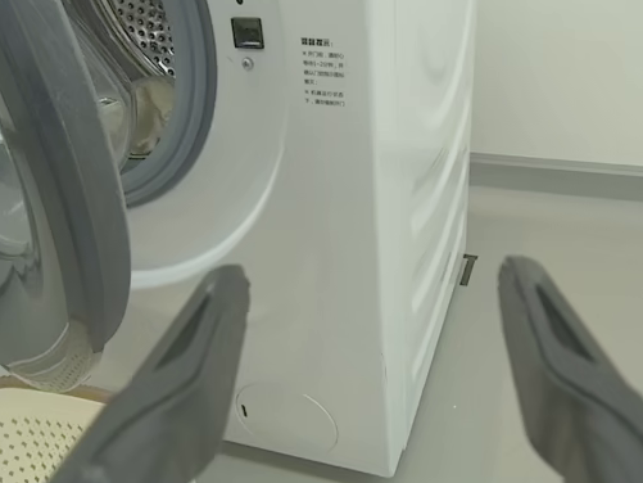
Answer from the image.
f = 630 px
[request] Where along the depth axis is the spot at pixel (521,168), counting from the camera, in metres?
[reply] The depth is 1.23 metres.
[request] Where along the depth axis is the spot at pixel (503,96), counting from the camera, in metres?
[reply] The depth is 1.04 metres.
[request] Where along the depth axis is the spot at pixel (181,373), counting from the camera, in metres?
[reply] The depth is 0.09 metres.
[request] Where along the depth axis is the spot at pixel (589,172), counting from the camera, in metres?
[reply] The depth is 1.08 metres.
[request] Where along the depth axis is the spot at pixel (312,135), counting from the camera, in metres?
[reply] The depth is 0.45 metres.
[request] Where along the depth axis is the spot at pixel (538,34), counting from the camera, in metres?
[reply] The depth is 0.97 metres.
